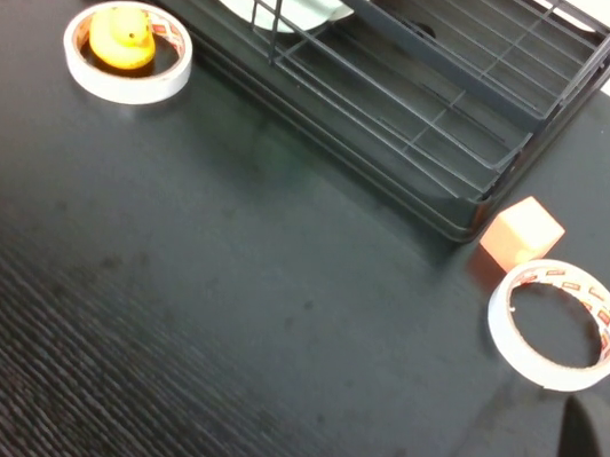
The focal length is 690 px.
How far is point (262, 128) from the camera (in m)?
0.542
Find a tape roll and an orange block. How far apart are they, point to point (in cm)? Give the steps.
Tape roll: at (561, 275), depth ≈ 51.6 cm
Orange block: at (523, 233), depth ≈ 49.9 cm
Offset across the image ≈ 4.5 cm
Depth offset = 51.6 − 49.9 = 1.7 cm
Total distance = √(offset across the image² + depth offset²) = √(4.5² + 1.7²) = 4.8 cm
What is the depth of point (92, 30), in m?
0.534
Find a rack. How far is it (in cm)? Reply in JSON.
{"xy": [451, 77], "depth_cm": 43.9}
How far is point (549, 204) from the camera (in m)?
0.573
